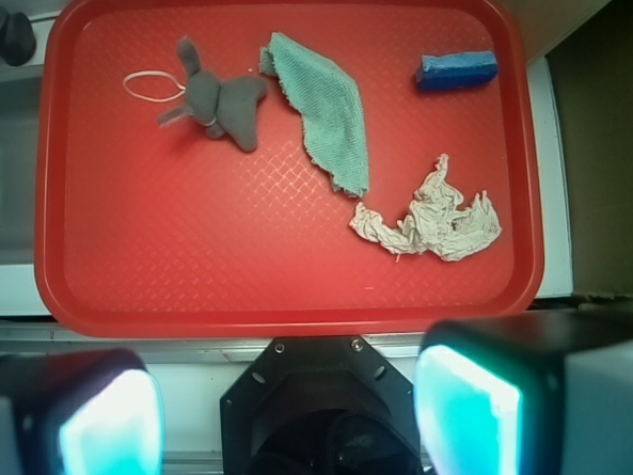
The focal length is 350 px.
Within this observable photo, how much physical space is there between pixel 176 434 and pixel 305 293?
0.155 m

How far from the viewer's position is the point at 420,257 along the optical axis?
0.290 meters

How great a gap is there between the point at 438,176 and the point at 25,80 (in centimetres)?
36.6

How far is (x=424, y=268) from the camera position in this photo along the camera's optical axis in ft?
0.952

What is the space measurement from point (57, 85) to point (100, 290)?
0.572 ft

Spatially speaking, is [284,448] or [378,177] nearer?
[284,448]

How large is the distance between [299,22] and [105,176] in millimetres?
208

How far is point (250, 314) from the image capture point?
0.895 ft

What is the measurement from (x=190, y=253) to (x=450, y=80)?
0.831ft

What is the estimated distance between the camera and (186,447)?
0.266 m

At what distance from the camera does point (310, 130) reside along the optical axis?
0.281m

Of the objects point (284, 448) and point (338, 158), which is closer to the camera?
point (284, 448)

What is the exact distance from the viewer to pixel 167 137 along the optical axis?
279mm

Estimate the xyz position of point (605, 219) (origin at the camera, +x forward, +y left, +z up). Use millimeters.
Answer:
(285, -238, 15)

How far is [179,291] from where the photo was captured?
27.2 centimetres

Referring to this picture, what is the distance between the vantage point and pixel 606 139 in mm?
279

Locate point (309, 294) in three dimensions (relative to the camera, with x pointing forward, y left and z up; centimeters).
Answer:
(28.0, 0.6, -4.5)

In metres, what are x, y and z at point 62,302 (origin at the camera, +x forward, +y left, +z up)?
(0.256, 0.200, -0.051)

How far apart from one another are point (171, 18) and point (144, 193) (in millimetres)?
154

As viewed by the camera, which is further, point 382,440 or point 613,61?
point 613,61

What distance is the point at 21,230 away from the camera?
0.880ft
